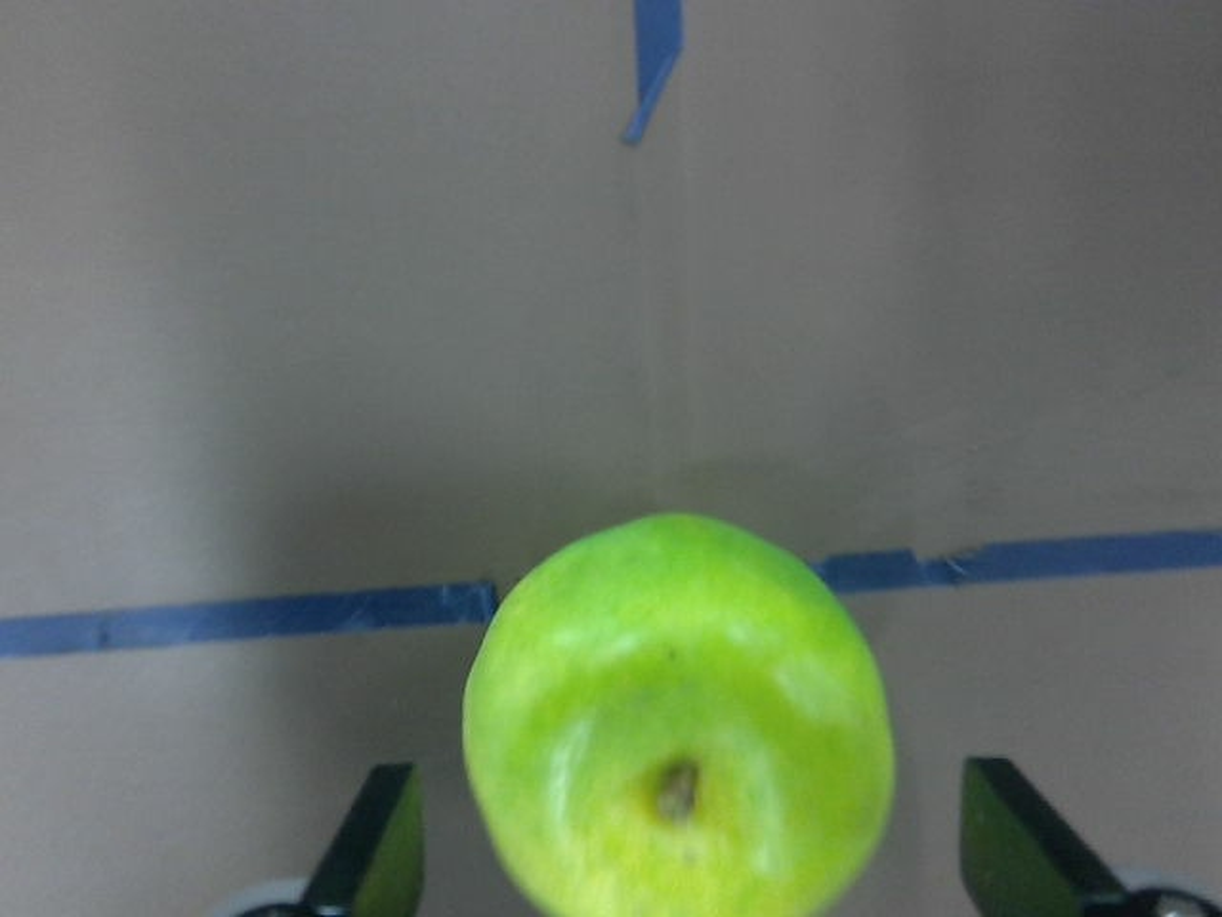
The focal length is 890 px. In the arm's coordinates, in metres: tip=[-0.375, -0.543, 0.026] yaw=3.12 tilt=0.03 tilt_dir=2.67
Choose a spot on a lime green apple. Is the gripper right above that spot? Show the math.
Lime green apple: at (676, 730)
Where the gripper would land: (684, 779)
Gap right in the picture ≈ -0.002 m
Gap up in the picture ≈ 0.016 m
Picture right, in the arm's axes = (cos(yaw), sin(yaw)) = (cos(3.12), sin(3.12)) = (-1.000, 0.022)
Picture up, in the arm's axes = (-sin(yaw), cos(yaw)) = (-0.022, -1.000)
Move = gap right × picture right + gap up × picture up = -0.002 × (-1.000, 0.022) + 0.016 × (-0.022, -1.000) = (0.002, -0.016) m
Goal = tip + move = (-0.375, -0.543) + (0.002, -0.016) = (-0.373, -0.559) m
Distance to move = √(0.002² + (-0.016)²) = 0.016 m
Lined up (within 0.02 m)? 0.016 < 0.02, so yes
